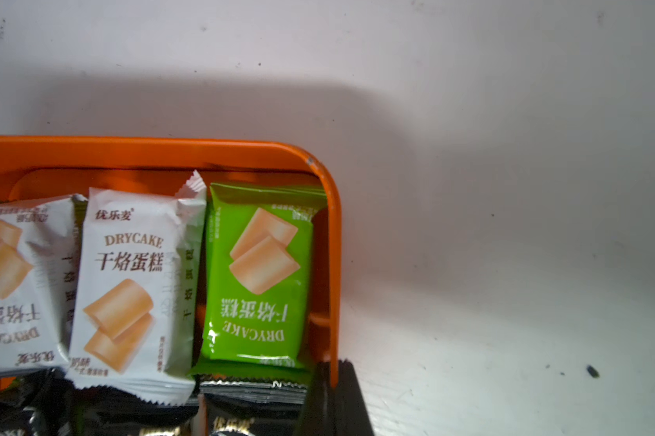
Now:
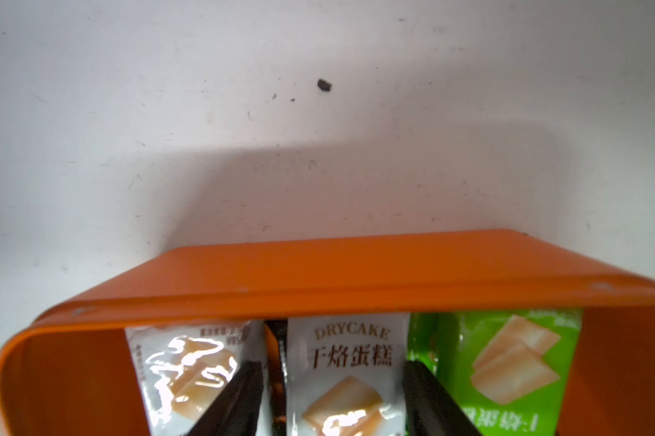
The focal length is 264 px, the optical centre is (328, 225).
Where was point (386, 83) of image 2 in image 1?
[640, 389]
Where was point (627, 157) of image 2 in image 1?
out of view
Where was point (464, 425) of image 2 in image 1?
on the gripper
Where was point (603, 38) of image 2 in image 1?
out of view
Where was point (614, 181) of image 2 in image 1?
out of view
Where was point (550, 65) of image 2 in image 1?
out of view
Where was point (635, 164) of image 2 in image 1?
out of view
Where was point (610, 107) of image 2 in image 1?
out of view
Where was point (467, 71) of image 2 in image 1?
out of view
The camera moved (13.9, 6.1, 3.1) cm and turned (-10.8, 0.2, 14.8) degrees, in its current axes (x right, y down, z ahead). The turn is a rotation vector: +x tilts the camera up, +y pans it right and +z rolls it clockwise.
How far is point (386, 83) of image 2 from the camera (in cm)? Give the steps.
Same point in image 1: (640, 389)
Lens distortion: small, but non-square pixels can throw off triangulation
Depth by eye ≈ 10.5 cm
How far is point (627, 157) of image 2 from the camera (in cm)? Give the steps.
Same point in image 1: out of view, so can't triangulate
Depth by eye ≈ 10.8 cm
